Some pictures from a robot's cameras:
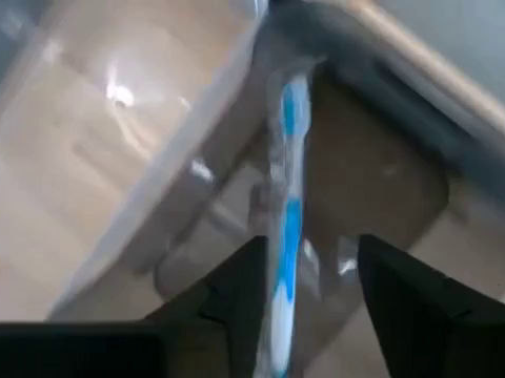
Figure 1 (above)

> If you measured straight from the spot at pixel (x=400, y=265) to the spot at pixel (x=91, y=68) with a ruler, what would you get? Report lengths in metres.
about 0.215 m
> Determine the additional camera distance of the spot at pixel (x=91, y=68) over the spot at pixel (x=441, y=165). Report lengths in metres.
about 0.033 m
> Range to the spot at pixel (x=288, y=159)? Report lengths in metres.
about 0.198 m
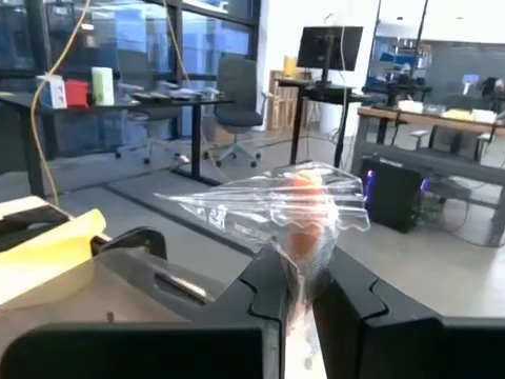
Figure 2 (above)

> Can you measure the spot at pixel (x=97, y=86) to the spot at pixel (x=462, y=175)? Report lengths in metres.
about 2.401 m
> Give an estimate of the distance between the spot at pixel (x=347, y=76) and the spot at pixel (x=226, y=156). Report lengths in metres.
about 1.485 m
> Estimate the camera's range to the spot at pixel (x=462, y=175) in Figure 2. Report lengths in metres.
about 2.284 m
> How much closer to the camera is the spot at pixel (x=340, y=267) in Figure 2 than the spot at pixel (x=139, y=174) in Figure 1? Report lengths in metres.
0.142 m
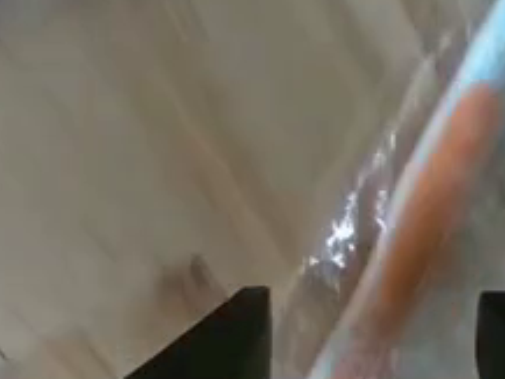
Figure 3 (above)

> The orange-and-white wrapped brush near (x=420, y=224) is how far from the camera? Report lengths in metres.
about 0.116 m
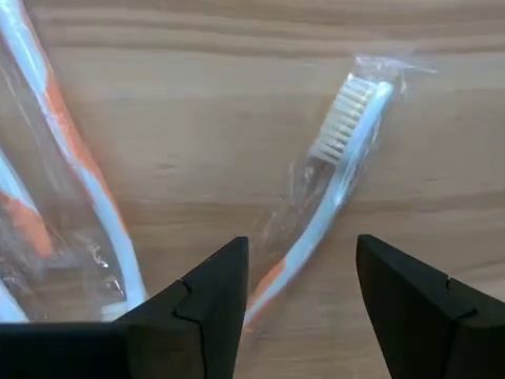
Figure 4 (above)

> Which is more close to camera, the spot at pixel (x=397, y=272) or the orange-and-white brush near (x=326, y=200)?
the spot at pixel (x=397, y=272)
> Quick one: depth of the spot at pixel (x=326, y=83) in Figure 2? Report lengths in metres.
about 2.733 m
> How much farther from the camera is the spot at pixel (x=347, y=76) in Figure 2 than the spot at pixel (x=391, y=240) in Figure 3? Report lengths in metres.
2.725 m
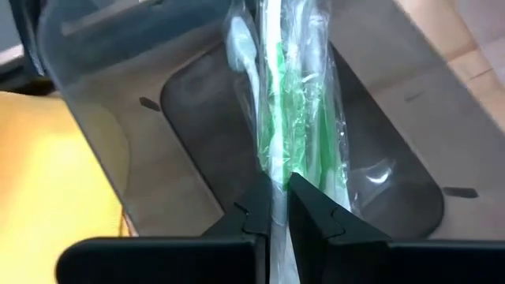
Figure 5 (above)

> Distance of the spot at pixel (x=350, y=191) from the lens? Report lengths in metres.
about 0.156 m
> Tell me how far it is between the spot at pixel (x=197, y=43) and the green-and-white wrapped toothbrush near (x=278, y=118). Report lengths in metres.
about 0.095 m
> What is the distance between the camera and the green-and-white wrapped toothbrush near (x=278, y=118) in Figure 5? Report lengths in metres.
about 0.111 m
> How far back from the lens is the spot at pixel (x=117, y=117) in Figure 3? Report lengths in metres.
about 0.111 m
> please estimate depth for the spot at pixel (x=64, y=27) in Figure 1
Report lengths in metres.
about 0.218 m
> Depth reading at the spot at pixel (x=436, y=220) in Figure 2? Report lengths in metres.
about 2.451 m
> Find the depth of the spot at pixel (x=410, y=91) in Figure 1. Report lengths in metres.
about 0.175 m
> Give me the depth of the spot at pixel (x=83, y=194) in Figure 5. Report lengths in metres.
about 0.163 m
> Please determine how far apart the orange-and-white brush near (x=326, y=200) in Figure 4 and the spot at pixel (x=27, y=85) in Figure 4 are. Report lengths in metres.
about 0.111 m
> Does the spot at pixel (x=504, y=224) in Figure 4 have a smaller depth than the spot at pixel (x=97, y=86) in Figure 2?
yes
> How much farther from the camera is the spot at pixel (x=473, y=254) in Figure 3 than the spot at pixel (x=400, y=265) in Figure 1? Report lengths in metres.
0.040 m
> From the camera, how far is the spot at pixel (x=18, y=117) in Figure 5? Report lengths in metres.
about 0.157 m
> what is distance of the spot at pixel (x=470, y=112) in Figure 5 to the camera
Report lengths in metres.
about 0.159 m
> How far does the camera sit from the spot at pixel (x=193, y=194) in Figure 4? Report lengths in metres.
about 0.125 m
